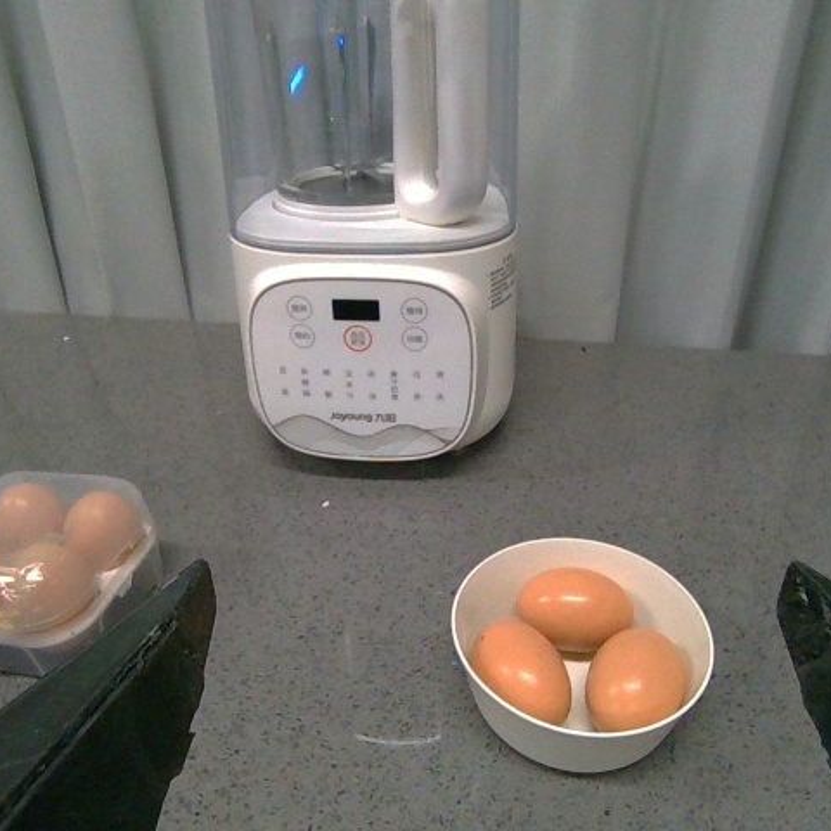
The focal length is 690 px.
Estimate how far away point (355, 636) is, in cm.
37.4
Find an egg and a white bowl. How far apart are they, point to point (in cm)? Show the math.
Egg: pixel (516, 662), depth ≈ 30.8 cm
White bowl: pixel (665, 606), depth ≈ 33.9 cm
Difference in the image plane ≈ 7.9 cm
Depth difference = 33.9 - 30.8 = 3.1 cm
Straight-line distance = sqrt(difference in the image plane^2 + depth difference^2) = sqrt(7.9^2 + 3.1^2) = 8.5 cm
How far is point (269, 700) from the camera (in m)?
0.339
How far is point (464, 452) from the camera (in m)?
0.533
